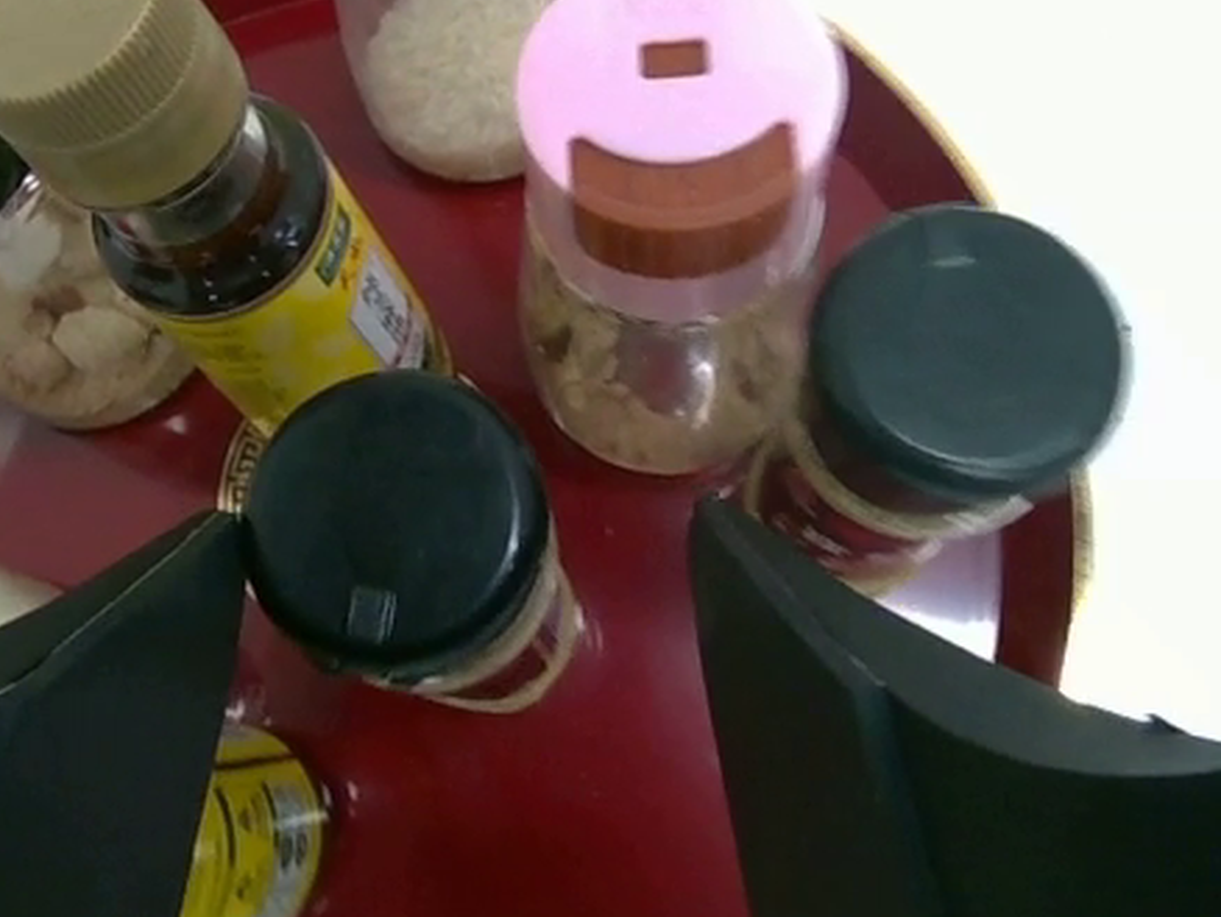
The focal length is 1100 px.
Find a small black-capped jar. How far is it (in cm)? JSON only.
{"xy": [405, 567], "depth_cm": 13.6}
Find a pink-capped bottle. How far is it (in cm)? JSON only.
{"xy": [678, 87], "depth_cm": 15.5}
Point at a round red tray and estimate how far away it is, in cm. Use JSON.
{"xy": [531, 882], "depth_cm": 22.5}
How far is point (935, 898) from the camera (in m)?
0.066
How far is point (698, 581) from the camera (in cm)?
14.6
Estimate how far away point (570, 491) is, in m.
0.250
